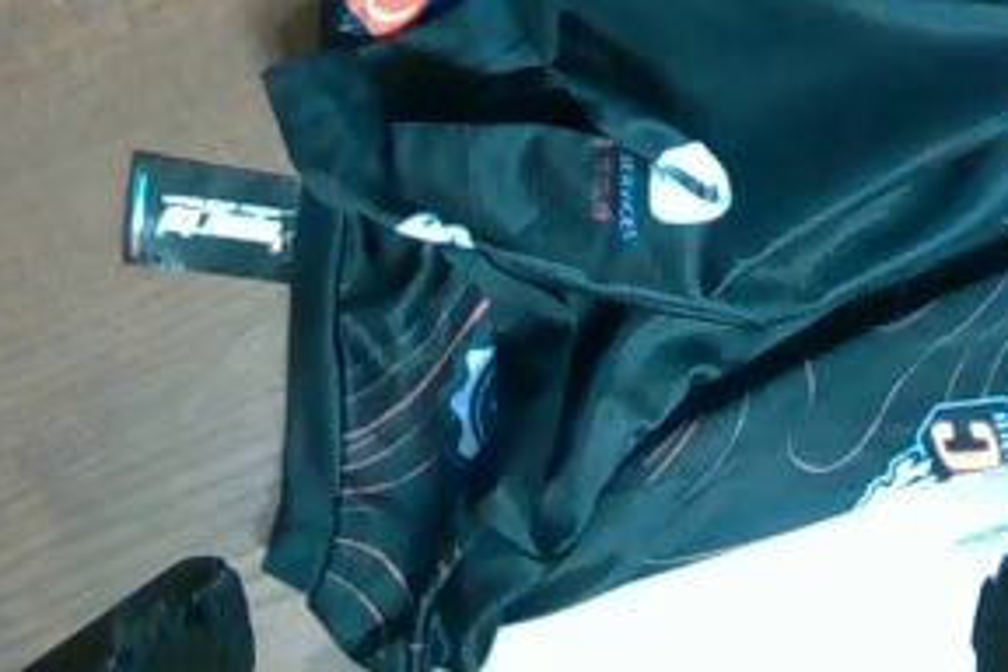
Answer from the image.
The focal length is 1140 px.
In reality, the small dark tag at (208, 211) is 29 mm wide.
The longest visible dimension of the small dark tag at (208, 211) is 47 mm.
